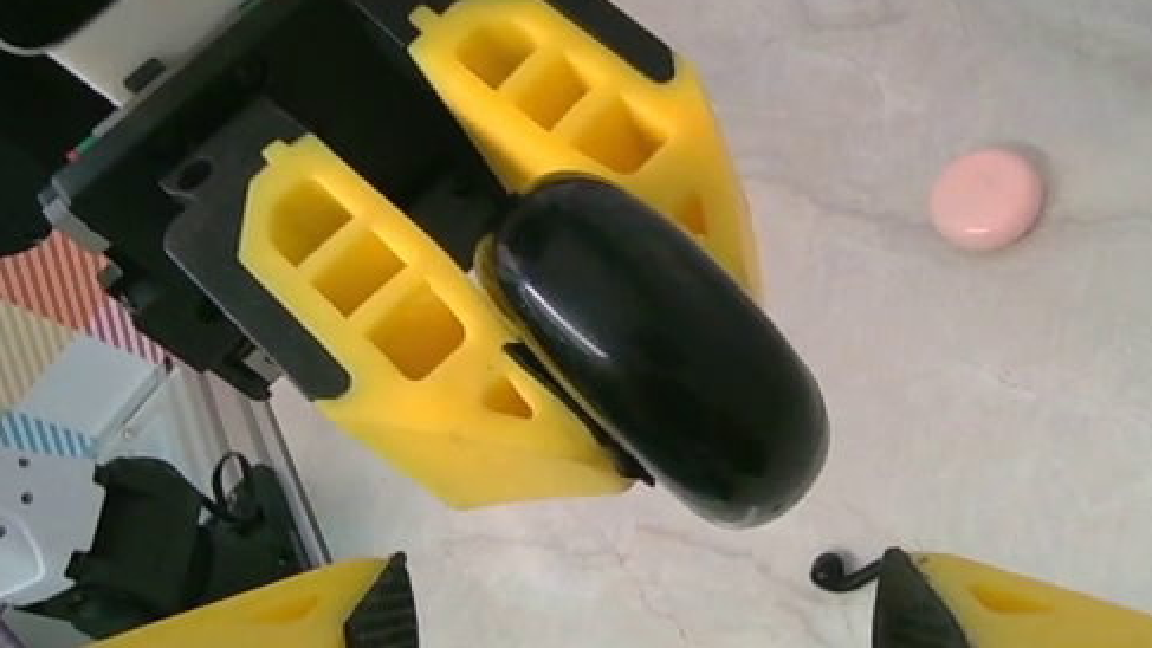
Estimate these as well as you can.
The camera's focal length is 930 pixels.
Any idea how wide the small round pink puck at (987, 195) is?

That'd be about 4.9cm.

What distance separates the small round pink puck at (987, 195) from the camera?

Estimated at 41.6cm.

